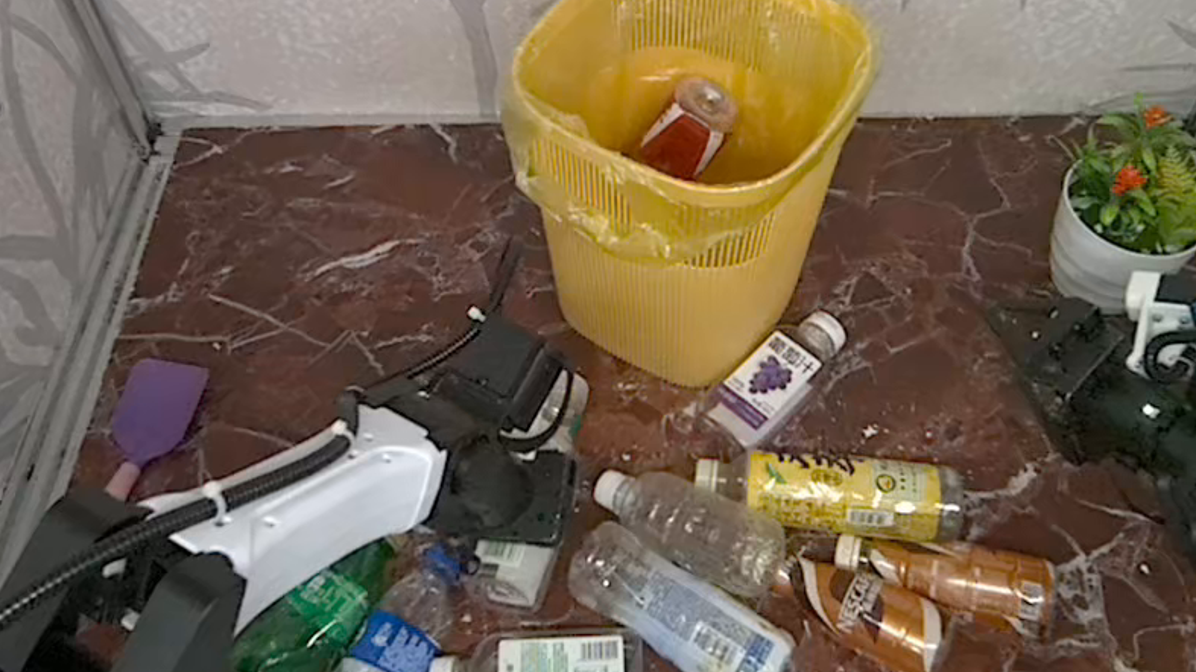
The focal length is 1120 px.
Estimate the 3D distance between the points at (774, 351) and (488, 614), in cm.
33.0
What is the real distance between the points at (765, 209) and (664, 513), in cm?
25.3
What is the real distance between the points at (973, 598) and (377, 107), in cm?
79.9
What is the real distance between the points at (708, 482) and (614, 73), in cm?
37.1
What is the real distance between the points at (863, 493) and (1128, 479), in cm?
19.8
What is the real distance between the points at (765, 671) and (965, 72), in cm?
70.4
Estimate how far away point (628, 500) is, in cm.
91.8
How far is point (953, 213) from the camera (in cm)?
115.6
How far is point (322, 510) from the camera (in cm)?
54.7
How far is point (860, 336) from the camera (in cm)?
105.7
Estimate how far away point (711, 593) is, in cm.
84.6
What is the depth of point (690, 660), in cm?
82.0
